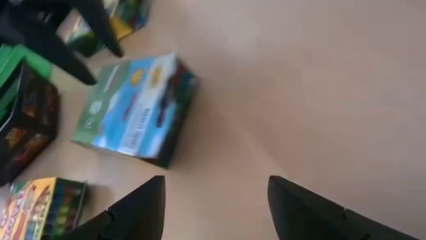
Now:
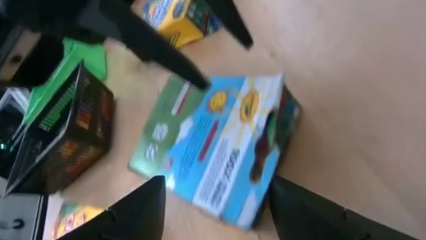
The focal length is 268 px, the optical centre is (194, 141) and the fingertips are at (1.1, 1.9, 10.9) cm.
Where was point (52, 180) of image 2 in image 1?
[0, 170]
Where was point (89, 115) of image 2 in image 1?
[34, 106]
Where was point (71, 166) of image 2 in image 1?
[19, 155]
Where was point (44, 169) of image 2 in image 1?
out of view
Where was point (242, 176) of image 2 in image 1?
[151, 124]
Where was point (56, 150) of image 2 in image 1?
[3, 137]
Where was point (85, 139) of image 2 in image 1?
[32, 127]
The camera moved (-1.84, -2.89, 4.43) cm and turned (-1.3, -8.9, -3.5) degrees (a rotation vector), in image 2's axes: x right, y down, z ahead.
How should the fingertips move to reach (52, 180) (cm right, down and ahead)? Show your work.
Same point in image 1: (0, 170)
Lens distortion: small
With the camera's turn undone = (0, 170) rotated by (1.3, 8.9, 3.5) degrees = (57, 152)
Disparity in y = 152 − 180 = -28 px
Pixels from centre = 152 − 141 = 11 px
Depth = (focal length × move down − pixels from centre × move ahead) / disparity = (268 × (-2.89) − 11 × 4.43) / (-28) = (-774.52 − 48.73) / (-28) = -823.25 / (-28) = 29.4 cm
Right of the camera ≈ -15.8 cm
Down from the camera ≈ 4.3 cm
From the fingertips = (right, down, depth) − fingertips = (-15.8, 4.3, 29.4) − (1.1, 1.9, 10.9) = (-16.9, 2.4, 18.5) cm
If I closed now, would that point be between the fingertips? no
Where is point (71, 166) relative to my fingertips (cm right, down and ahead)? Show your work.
Same point in image 1: (19, 155)
Lens distortion: small
With the camera's turn undone = (19, 155) rotated by (1.3, 8.9, 3.5) degrees = (73, 139)
Disparity in y = 139 − 166 = -27 px
Pixels from centre = 139 − 141 = -2 px
Depth = (focal length × move down − pixels from centre × move ahead) / disparity = (268 × (-2.89) − (-2) × 4.43) / (-27) = (-774.52 − (-8.86)) / (-27) = -765.66 / (-27) = 28.4 cm
Right of the camera ≈ -13.2 cm
Down from the camera ≈ 2.6 cm
From the fingertips = (right, down, depth) − fingertips = (-13.2, 2.6, 28.4) − (1.1, 1.9, 10.9) = (-14.3, 0.7, 17.5) cm
If I closed now, would that point be between the fingertips? no
